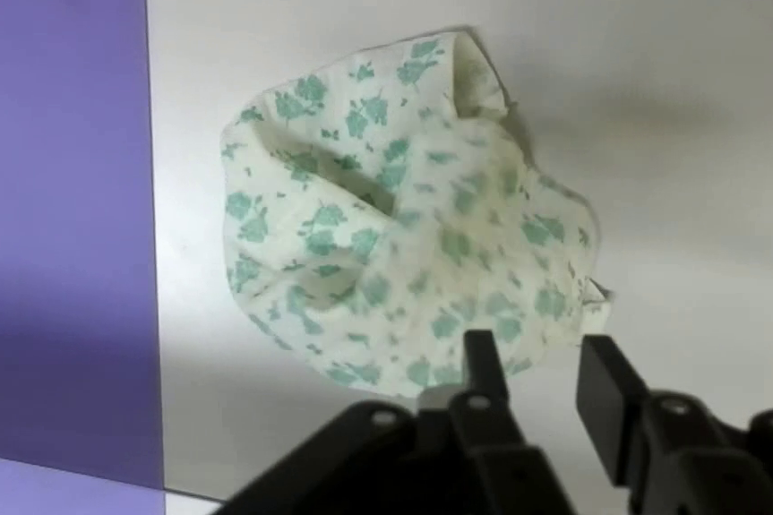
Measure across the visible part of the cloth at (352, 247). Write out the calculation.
Actual span: about 16.8 cm
Endpoints: (234, 297), (537, 172)
Apparent span = sqrt((537 - 234)^2 + (297 - 172)^2) = 328 px
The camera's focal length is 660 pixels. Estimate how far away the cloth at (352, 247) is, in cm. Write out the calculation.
Distance from the camera = focal length * actual span / apparent span = 660 * 16.8 / 328 = 33.8 cm
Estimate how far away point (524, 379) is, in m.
0.387
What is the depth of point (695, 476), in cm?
9.9
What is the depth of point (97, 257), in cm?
32.9
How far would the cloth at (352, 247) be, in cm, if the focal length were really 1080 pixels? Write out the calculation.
Distance from the camera = focal length * actual span / apparent span = 1080 * 16.8 / 328 = 55.3 cm
